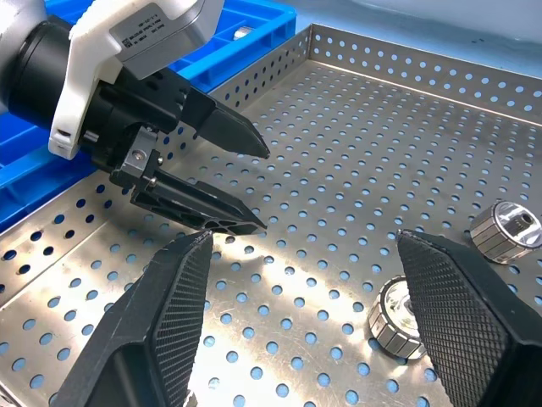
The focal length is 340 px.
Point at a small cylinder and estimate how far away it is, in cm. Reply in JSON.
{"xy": [506, 231], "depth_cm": 20.6}
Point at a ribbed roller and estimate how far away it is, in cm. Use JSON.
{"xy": [395, 319], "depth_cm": 16.8}
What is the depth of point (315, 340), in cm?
18.4
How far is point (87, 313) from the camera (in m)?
0.190
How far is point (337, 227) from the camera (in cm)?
23.8
